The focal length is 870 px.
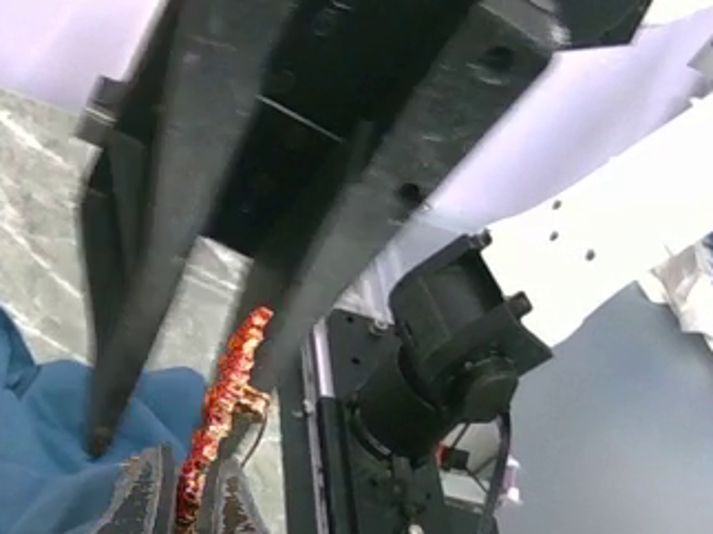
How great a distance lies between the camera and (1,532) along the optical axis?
36.6 cm

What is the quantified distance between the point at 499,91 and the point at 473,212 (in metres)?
0.67

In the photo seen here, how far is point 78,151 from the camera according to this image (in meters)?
0.63

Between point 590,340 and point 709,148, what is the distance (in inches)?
14.55

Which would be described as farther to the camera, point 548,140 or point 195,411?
point 548,140

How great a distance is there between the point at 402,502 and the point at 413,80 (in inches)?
15.68

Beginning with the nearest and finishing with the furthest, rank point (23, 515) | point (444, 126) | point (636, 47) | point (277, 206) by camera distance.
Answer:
point (444, 126) → point (277, 206) → point (23, 515) → point (636, 47)

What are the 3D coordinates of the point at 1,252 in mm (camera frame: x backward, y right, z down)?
(-525, -223, -10)

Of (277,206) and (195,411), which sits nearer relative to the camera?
(277,206)

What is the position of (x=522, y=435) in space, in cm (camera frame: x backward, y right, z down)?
(-65.8, 12.2, 12.7)

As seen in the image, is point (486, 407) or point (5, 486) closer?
point (5, 486)

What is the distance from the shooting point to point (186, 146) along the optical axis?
0.17 meters

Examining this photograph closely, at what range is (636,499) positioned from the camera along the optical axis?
67.7 centimetres

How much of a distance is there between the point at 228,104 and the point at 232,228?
61 millimetres

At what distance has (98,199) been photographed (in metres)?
0.22

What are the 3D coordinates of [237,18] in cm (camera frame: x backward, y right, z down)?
(-17.1, -2.3, -4.7)

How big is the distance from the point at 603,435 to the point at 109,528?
66.1cm

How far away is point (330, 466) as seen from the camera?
535 millimetres

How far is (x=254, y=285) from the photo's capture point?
0.21m

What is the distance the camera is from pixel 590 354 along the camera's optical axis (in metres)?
0.79

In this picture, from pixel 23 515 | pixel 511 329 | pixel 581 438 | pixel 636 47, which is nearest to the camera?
pixel 23 515

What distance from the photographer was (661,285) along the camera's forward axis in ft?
2.99

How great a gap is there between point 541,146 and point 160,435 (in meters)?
0.48
